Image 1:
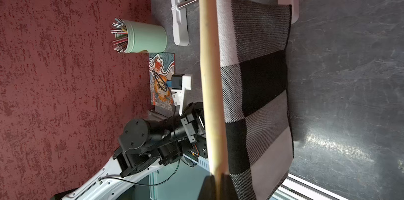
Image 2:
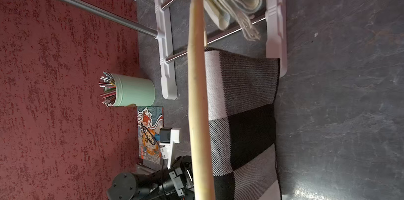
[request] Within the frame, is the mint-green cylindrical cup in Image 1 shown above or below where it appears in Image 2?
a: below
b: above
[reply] b
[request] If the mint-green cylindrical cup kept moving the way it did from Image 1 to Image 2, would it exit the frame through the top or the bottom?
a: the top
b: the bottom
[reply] b
